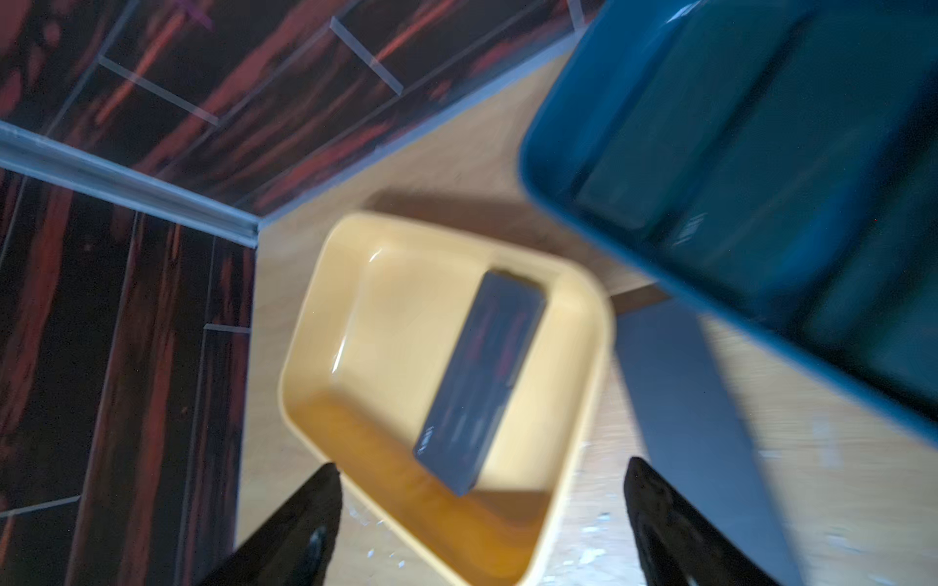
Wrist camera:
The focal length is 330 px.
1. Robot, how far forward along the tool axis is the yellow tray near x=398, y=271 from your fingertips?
13.0 inches
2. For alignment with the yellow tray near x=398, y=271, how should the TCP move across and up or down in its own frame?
left by 4.2 inches, down by 3.2 inches
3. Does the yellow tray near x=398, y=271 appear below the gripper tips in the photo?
no
